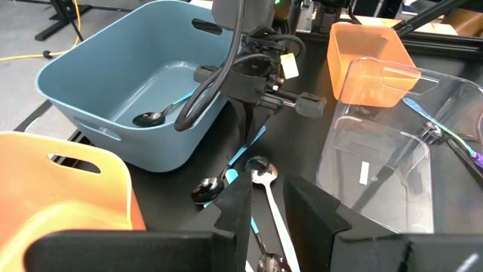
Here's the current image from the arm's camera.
Query: Would nudging the camera rightward bring the blue tub at [123, 75] closer to the middle of the view?
Result: no
Query: Compared with the left side of the image, does the right side show less or more of the blue tub at [123, 75]?
Result: less
